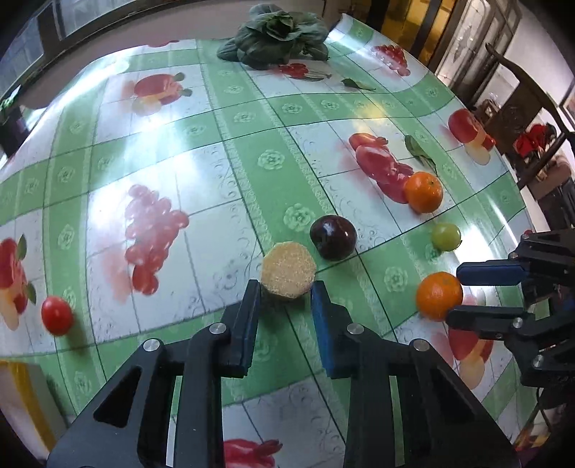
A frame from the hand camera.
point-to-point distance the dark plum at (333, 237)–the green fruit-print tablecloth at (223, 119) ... 16.1 cm
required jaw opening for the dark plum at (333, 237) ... 2.7 cm
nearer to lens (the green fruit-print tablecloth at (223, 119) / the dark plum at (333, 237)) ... the dark plum
